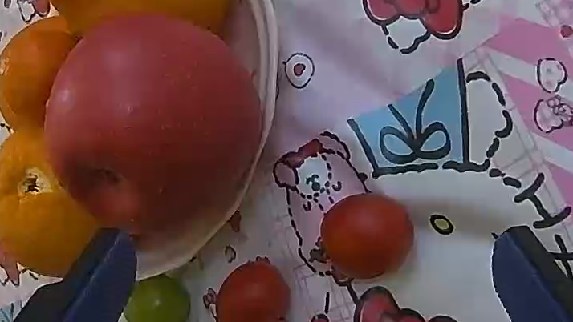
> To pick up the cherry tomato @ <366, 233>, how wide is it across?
3.4 cm
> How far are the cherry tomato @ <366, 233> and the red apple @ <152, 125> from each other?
8.3 cm
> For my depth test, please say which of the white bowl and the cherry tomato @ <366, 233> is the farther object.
the white bowl
